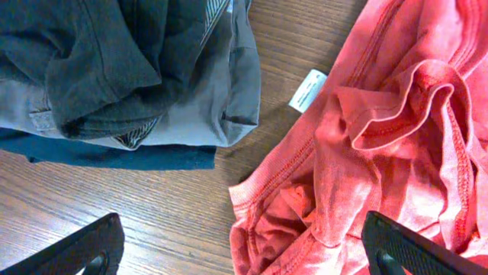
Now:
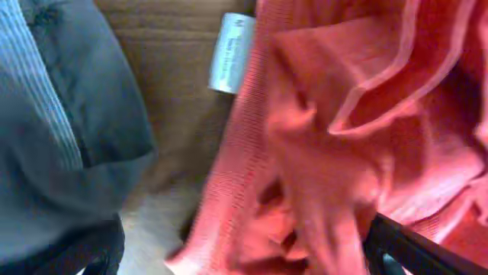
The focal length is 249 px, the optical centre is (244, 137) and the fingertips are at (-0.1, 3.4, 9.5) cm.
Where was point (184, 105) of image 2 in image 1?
[273, 110]
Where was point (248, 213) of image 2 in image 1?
[284, 181]
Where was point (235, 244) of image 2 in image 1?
[269, 197]
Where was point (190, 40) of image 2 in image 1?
[292, 79]
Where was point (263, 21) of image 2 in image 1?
[330, 79]
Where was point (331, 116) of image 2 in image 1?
[354, 136]
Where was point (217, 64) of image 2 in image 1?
[298, 94]
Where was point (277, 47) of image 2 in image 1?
[336, 93]
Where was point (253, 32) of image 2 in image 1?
[324, 83]
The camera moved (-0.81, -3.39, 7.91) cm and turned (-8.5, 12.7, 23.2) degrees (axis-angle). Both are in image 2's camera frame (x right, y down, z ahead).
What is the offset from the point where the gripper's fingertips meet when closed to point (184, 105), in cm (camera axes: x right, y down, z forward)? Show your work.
Same point in image 1: (273, 110)
Lens distortion: small
With the camera's turn undone = (273, 110) rotated by (8.5, -12.7, -23.2) degrees = (198, 74)
Shift in y = 74 - 105 = -31 px
Pixels from centre = 74 - 137 = -63 px
Depth = (focal length · move down - pixels from centre · move ahead) / shift = (249 · (-3.39) - (-63) · 7.91) / (-31) = (-844.11 - (-498.33)) / (-31) = -345.78 / (-31) = 11.2 cm
Right of the camera = (x - centre x) · depth / focal length = (184 - 244) · 11.2 / 249 = -2.7 cm
Down from the camera = (y - centre y) · depth / focal length = (105 - 137) · 11.2 / 249 = -1.4 cm
From the fingertips = (right, down, depth) - fingertips = (-2.7, -1.4, 11.2) - (-0.1, 3.4, 9.5) = (-2.6, -4.8, 1.7) cm
Would closing now pinch that exact spot? no
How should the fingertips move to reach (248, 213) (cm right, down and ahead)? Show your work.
Same point in image 1: (284, 181)
Lens distortion: small
With the camera's turn undone = (284, 181) rotated by (8.5, -12.7, -23.2) degrees = (236, 136)
Shift in y = 136 - 213 = -77 px
Pixels from centre = 136 - 137 = -1 px
Depth = (focal length · move down - pixels from centre · move ahead) / shift = (249 · (-3.39) - (-1) · 7.91) / (-77) = (-844.11 - (-7.91)) / (-77) = -836.2 / (-77) = 10.9 cm
Right of the camera = (x - centre x) · depth / focal length = (248 - 244) · 10.9 / 249 = 0.2 cm
Down from the camera = (y - centre y) · depth / focal length = (213 - 137) · 10.9 / 249 = 3.3 cm
From the fingertips = (right, down, depth) - fingertips = (0.2, 3.3, 10.9) - (-0.1, 3.4, 9.5) = (0.3, -0.1, 1.4) cm
Would closing now pinch that exact spot? maybe
